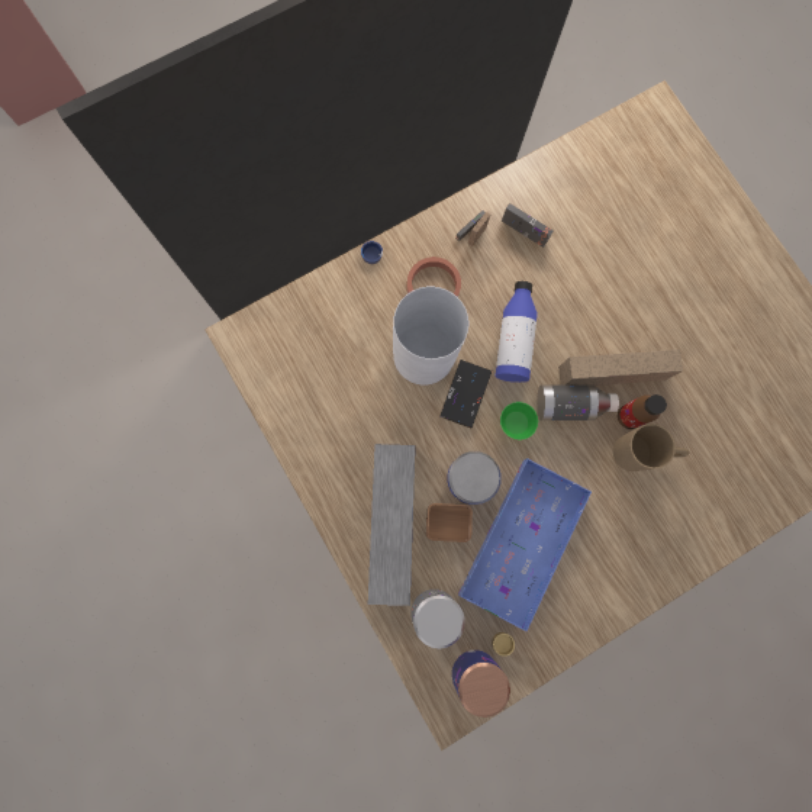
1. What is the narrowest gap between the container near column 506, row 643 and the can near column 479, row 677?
0.011 meters
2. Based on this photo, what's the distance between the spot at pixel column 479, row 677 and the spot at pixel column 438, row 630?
0.087 meters
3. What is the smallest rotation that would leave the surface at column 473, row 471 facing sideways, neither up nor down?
90°
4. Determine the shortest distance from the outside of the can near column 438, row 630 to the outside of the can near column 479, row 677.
0.039 meters
